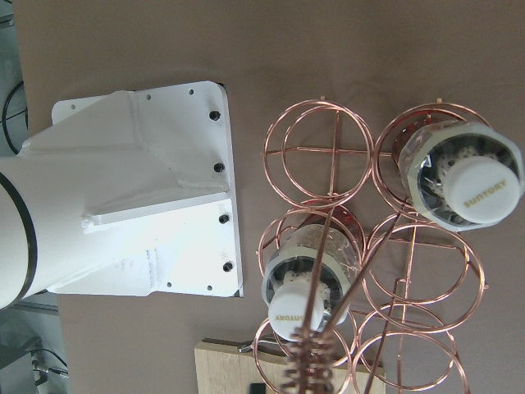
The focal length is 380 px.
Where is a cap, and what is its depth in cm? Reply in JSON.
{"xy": [481, 190], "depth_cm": 17.9}
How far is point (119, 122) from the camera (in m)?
0.452
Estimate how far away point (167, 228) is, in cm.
46.9
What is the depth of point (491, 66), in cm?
35.0
